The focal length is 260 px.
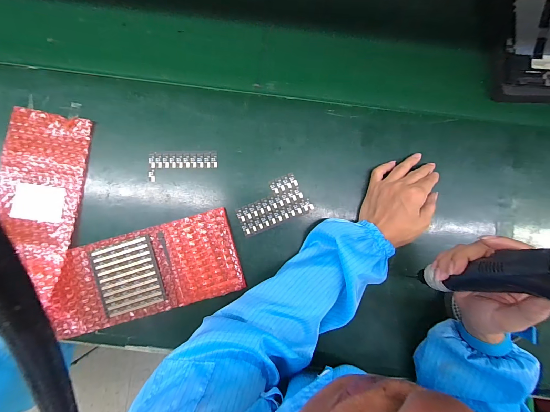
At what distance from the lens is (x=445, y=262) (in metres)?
0.29

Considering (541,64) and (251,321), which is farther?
(541,64)

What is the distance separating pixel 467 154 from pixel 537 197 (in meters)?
0.11

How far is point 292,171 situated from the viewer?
38.8cm

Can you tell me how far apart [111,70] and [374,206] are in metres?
0.46

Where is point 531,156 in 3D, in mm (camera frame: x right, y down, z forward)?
(364, -71, 375)

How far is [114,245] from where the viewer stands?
37.8 cm

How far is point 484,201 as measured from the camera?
381mm

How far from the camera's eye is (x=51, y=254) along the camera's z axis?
366 millimetres

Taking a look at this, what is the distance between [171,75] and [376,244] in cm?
40.5

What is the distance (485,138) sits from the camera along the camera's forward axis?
0.38m

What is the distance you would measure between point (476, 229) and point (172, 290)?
44.6cm

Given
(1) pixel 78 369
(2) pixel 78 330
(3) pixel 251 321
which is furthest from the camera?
(1) pixel 78 369

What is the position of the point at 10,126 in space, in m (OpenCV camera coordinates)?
(-0.378, -0.113, 0.377)

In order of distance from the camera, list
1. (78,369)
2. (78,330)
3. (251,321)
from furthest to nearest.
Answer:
(78,369), (78,330), (251,321)

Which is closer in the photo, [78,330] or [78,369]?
[78,330]

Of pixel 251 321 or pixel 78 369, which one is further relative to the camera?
pixel 78 369

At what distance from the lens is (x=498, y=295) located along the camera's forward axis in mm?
261

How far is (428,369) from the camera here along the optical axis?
34.5 centimetres

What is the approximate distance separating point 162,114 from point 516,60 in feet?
1.67

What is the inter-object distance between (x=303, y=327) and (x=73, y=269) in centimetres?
33.2

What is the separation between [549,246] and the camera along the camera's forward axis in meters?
0.38

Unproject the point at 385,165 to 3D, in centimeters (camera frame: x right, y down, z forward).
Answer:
(15.8, -5.8, 38.0)
